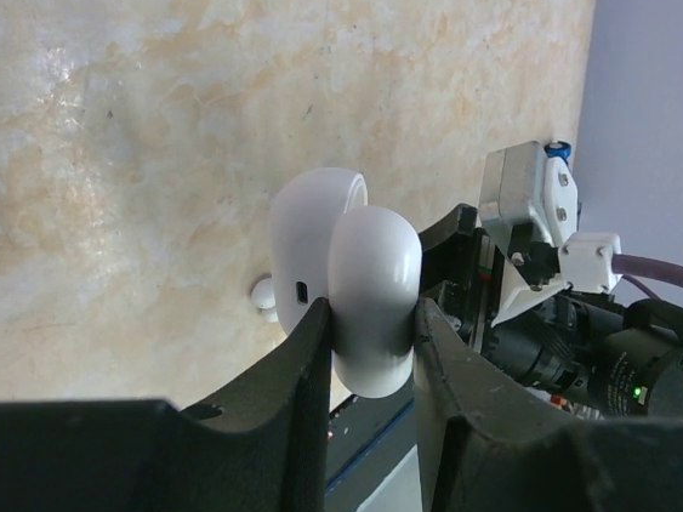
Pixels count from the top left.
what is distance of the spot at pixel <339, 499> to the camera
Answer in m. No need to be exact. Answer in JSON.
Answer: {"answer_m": 0.44}
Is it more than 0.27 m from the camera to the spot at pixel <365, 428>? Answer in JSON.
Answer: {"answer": true}
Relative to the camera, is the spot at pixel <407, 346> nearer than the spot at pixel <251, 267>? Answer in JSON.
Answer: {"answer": true}
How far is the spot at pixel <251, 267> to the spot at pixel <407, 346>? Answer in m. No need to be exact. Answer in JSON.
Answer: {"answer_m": 0.18}
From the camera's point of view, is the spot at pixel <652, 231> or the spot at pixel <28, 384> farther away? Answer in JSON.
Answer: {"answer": "spot at pixel <652, 231>"}
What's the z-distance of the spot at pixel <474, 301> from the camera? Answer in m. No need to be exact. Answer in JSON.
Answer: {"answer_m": 0.25}
